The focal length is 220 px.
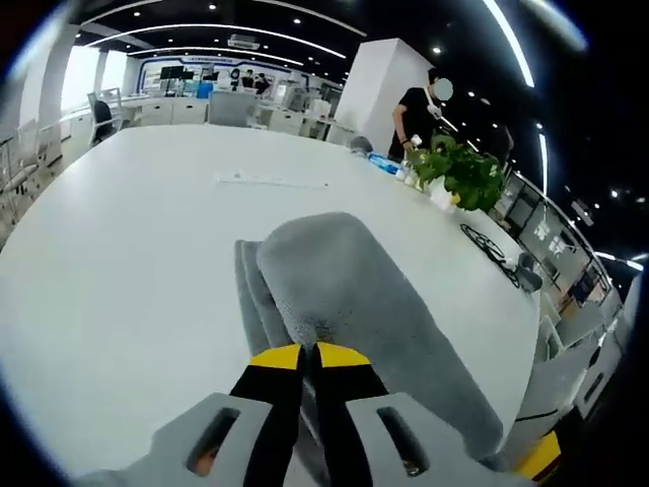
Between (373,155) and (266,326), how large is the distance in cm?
103.2

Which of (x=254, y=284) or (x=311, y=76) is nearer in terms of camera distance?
(x=254, y=284)

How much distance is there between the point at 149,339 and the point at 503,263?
2.838 feet

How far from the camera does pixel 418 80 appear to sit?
2.816 metres

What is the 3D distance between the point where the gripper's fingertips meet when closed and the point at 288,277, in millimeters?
60

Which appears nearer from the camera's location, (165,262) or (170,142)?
(165,262)

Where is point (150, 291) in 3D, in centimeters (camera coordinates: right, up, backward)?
(-15.8, -4.1, -15.4)

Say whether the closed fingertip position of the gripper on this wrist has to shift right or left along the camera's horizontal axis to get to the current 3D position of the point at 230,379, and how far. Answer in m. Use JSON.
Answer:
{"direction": "left", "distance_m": 0.063}

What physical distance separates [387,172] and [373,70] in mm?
3551

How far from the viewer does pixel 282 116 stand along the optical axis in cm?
241.0

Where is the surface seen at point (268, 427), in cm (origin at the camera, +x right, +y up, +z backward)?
(-1.5, -5.4, -4.7)

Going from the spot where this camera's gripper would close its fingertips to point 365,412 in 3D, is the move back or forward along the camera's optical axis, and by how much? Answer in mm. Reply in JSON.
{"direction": "back", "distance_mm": 72}

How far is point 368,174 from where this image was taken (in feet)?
2.422

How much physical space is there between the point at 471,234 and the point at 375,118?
3.284 metres

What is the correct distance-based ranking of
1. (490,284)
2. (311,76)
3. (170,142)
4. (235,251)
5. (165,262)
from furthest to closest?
(311,76) → (170,142) → (490,284) → (235,251) → (165,262)

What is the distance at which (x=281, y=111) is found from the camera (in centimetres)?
236.3

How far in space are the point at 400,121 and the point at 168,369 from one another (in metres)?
1.889

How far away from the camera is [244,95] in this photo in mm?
1950

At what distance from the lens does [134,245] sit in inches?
7.16

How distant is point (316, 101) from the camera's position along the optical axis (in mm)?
3047

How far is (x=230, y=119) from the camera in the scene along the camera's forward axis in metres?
1.936

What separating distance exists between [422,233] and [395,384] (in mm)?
398

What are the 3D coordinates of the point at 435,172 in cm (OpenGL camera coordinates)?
(42.8, 27.5, -67.4)

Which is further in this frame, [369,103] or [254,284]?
[369,103]

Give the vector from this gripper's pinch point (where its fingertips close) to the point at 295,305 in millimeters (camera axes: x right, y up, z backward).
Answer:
(-15, 8, -31)

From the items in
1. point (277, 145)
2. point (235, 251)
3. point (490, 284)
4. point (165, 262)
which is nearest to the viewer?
point (165, 262)

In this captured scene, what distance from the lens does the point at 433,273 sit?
1.115ft
